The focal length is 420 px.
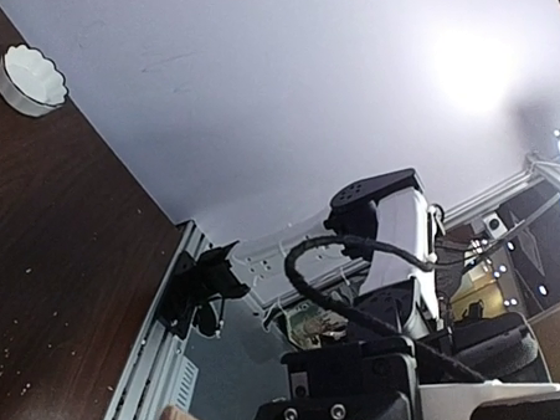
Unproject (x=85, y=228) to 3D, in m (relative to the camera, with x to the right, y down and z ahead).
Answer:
(-0.301, 0.024, 0.599)

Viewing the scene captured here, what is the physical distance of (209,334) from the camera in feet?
2.410

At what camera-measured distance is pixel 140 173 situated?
0.870m

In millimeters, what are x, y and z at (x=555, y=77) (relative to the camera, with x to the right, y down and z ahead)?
(591, -294, 743)

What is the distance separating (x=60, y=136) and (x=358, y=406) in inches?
26.87

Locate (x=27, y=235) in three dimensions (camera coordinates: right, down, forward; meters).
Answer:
(-0.333, 0.029, 0.485)

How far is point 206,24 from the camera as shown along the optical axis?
2.425 feet

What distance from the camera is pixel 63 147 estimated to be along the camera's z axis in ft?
2.116

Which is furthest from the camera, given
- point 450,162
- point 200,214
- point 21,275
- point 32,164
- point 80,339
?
point 200,214

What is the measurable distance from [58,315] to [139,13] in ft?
1.906

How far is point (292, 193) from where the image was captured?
2.898 ft

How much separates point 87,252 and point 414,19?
706mm

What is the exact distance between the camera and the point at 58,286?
1.610 ft

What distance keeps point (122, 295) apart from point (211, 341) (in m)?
0.213

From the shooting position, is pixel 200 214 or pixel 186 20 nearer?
pixel 186 20

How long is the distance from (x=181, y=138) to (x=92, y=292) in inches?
15.79

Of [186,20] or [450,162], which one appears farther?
[450,162]

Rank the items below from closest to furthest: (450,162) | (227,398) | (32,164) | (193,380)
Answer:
(32,164) < (193,380) < (227,398) < (450,162)

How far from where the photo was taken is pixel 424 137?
820mm

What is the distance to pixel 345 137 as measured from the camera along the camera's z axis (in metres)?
0.829

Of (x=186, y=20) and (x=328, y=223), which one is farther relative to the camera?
(x=186, y=20)

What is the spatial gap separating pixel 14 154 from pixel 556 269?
14.103 feet

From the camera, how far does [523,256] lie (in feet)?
13.715
